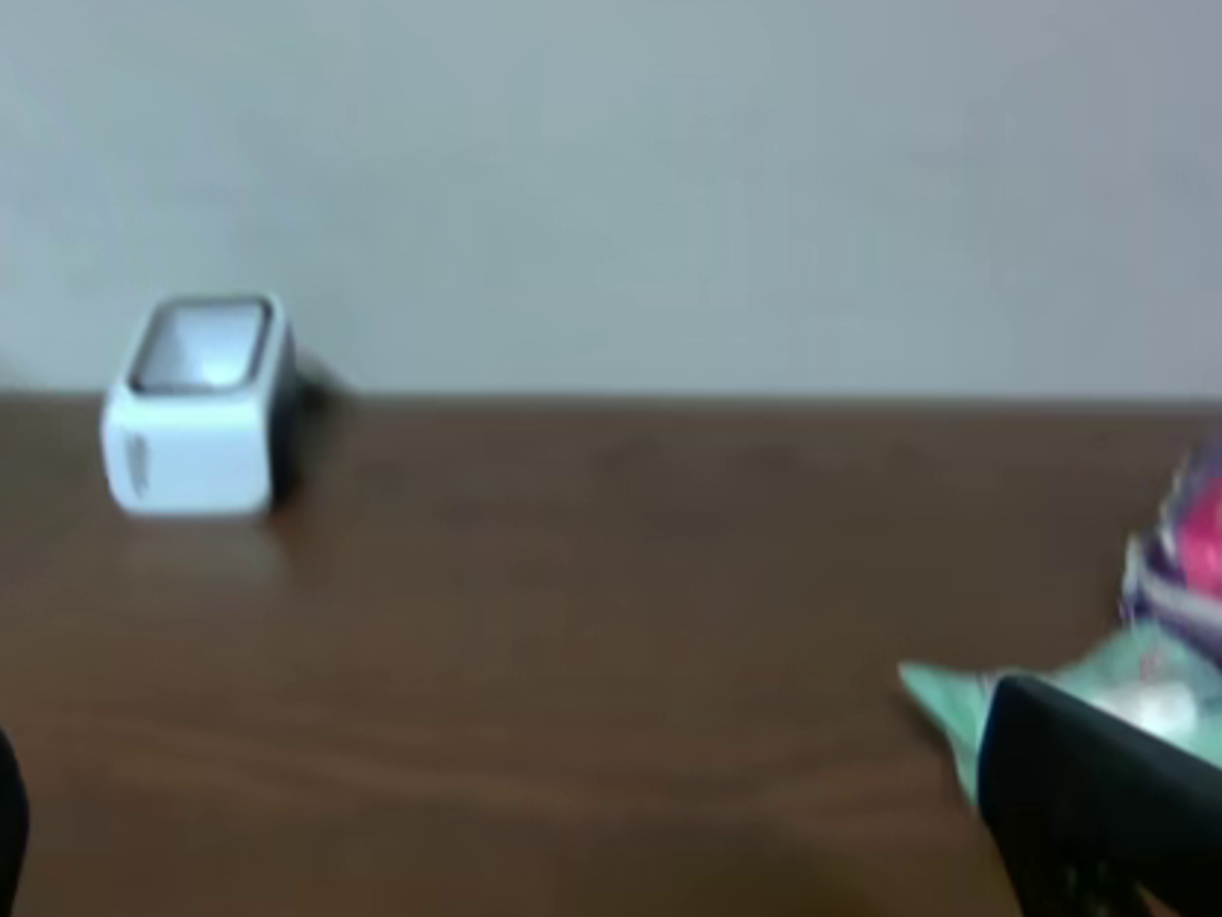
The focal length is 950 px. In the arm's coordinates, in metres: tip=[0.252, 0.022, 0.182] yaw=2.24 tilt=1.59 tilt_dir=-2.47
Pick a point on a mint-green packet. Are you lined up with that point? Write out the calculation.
Mint-green packet: at (1144, 663)
Where the gripper would land if it went straight down: below the image
Gap right in the image: about 0.227 m
Gap up in the image: about 0.200 m
Image right, in the arm's axes = (cos(yaw), sin(yaw)) = (cos(2.24), sin(2.24)) = (-0.620, 0.784)
Image up, in the arm's axes = (-sin(yaw), cos(yaw)) = (-0.784, -0.620)
Move = gap right * image right + gap up * image up = 0.227 * (-0.620, 0.784) + 0.200 * (-0.784, -0.620) = (-0.298, 0.054) m
Goal = tip + move = (0.252, 0.022) + (-0.298, 0.054) = (-0.046, 0.076) m
Distance to move = sqrt((-0.298)^2 + 0.054^2) = 0.303 m
Lined up (within 0.02 m)? 0.303 >= 0.02, so no
